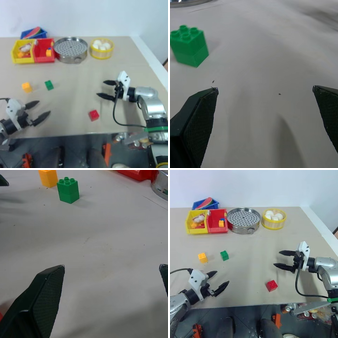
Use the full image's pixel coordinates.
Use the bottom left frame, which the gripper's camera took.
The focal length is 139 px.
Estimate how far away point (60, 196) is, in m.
0.294
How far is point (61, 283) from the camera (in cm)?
9.4
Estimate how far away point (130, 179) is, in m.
0.412
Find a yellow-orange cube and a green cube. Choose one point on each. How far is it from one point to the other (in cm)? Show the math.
Yellow-orange cube: at (48, 177), depth ≈ 32.5 cm
Green cube: at (68, 191), depth ≈ 27.5 cm
Gap across the image ≈ 8.1 cm
Depth gap = 32.5 - 27.5 = 5.0 cm
Straight-line distance = √(gap across the image² + depth gap²) = √(8.1² + 5.0²) = 9.5 cm
